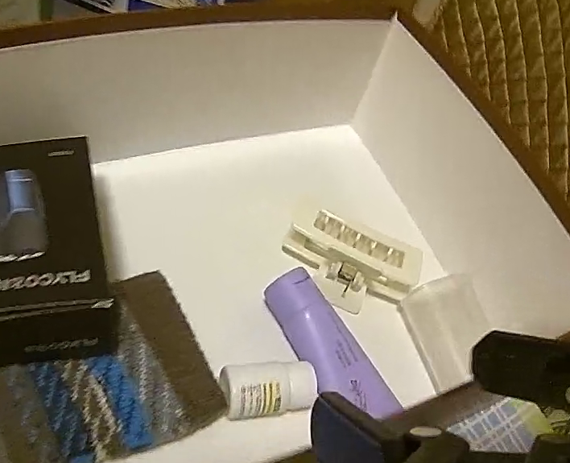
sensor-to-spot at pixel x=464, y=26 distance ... 77 centimetres
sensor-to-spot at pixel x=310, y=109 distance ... 44 centimetres
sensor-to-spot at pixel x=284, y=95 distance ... 42 centimetres
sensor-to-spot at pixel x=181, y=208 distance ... 38 centimetres
